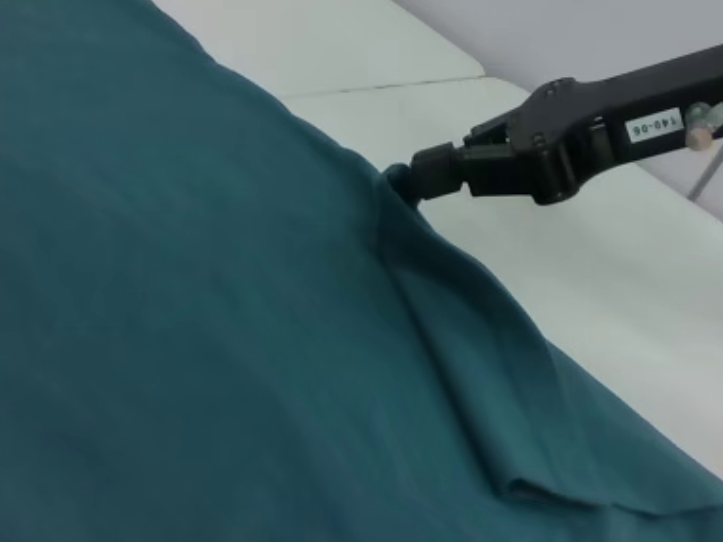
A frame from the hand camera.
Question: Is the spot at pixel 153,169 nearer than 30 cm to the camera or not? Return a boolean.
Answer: false

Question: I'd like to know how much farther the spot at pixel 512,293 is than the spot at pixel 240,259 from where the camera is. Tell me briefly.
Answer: Depth difference is 9.7 cm.

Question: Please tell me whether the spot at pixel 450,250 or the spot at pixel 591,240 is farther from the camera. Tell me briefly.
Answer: The spot at pixel 591,240 sits farther back.

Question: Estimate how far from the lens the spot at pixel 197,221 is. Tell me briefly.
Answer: The depth is 50.1 cm.

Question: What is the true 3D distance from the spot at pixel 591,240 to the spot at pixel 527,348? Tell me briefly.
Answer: I'd say 19.1 cm.

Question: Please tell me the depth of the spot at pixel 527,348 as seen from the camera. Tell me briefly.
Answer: That's 52.5 cm.

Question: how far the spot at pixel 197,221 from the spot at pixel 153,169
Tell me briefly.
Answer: Estimated: 4.2 cm.

